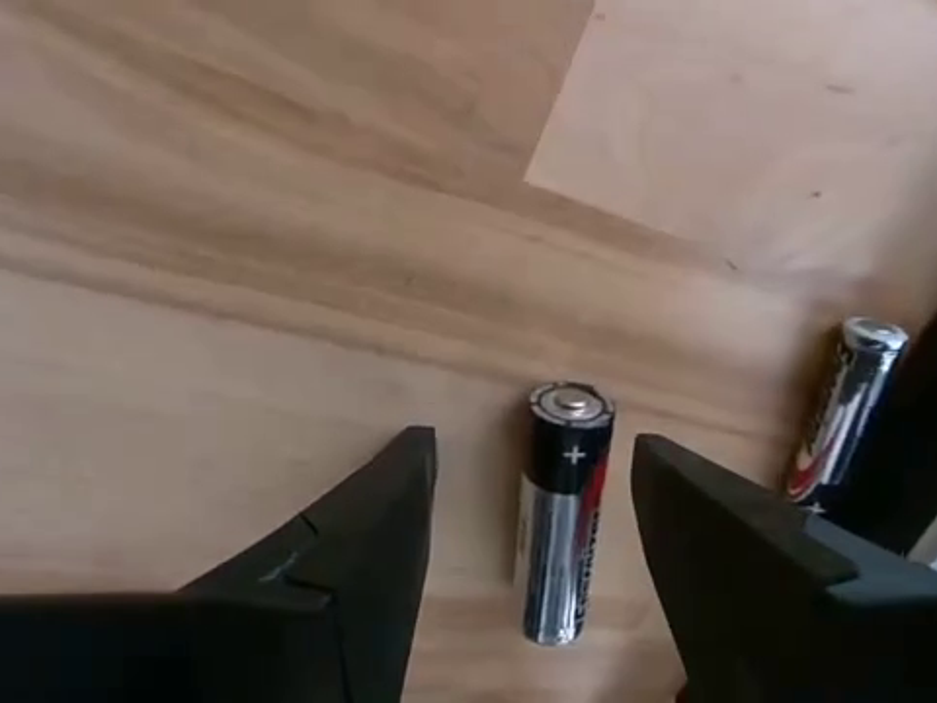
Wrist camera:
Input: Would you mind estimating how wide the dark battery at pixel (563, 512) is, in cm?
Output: 1.3 cm.
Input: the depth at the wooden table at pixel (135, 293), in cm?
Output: 8.4 cm.
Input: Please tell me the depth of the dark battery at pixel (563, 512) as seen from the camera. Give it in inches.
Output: 4.2 in.
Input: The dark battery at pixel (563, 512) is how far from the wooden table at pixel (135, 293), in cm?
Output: 7.3 cm.
